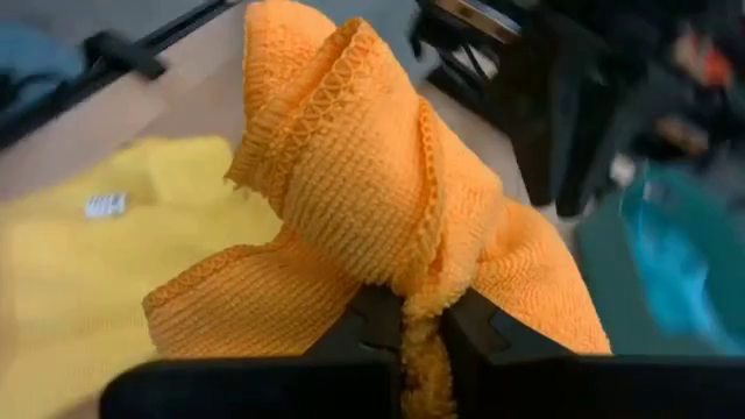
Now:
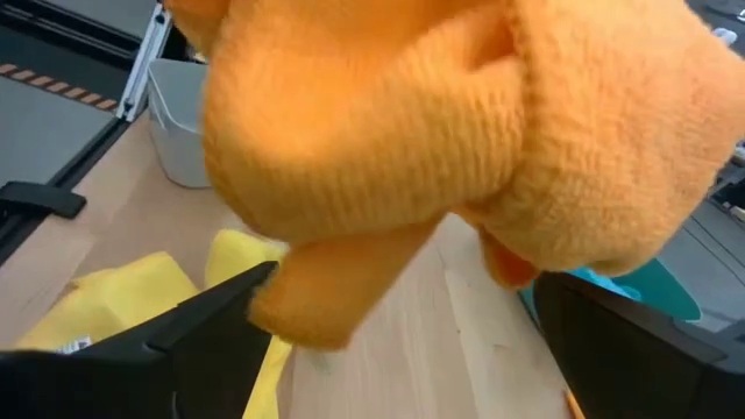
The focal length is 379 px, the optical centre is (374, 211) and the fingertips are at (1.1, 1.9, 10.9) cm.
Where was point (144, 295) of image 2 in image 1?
[187, 176]
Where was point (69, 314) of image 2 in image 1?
[115, 171]
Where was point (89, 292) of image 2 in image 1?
[138, 156]
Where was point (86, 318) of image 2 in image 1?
[130, 179]
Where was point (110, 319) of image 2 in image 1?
[151, 187]
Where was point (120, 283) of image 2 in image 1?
[168, 157]
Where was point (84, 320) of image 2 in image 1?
[127, 180]
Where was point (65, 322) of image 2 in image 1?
[111, 177]
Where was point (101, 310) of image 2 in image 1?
[145, 176]
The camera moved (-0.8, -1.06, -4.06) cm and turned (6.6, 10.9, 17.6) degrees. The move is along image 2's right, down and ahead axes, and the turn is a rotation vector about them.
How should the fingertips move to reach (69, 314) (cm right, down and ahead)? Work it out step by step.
Same point in image 1: (115, 171)
Lens distortion: small
With the camera's turn undone = (115, 171) rotated by (-6.6, -10.9, -17.6) degrees = (-3, 318)
Parallax in x = -3 - 69 = -72 px
Pixels from centre = -3 - 374 = -377 px
Depth = (focal length * move right - pixels from centre * move ahead) / parallax = (379 * (-0.8) - (-377) * (-4.06)) / (-72) = (-303.2 - 1530.62) / (-72) = -1833.82 / (-72) = 25.5 cm
Right of the camera ≈ -20.9 cm
Down from the camera ≈ 7.0 cm
From the fingertips = (right, down, depth) - fingertips = (-20.9, 7.0, 25.5) - (1.1, 1.9, 10.9) = (-22.0, 5.1, 14.6) cm
Between the fingers? no
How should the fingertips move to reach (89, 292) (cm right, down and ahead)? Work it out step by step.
Same point in image 1: (138, 156)
Lens distortion: small
With the camera's turn undone = (138, 156) rotated by (-6.6, -10.9, -17.6) degrees = (24, 292)
Parallax in x = 24 - 89 = -65 px
Pixels from centre = 24 - 374 = -350 px
Depth = (focal length * move right - pixels from centre * move ahead) / parallax = (379 * (-0.8) - (-350) * (-4.06)) / (-65) = (-303.2 - 1421) / (-65) = -1724.2 / (-65) = 26.5 cm
Right of the camera ≈ -20.3 cm
Down from the camera ≈ 5.7 cm
From the fingertips = (right, down, depth) - fingertips = (-20.3, 5.7, 26.5) - (1.1, 1.9, 10.9) = (-21.4, 3.8, 15.6) cm
Between the fingers? no
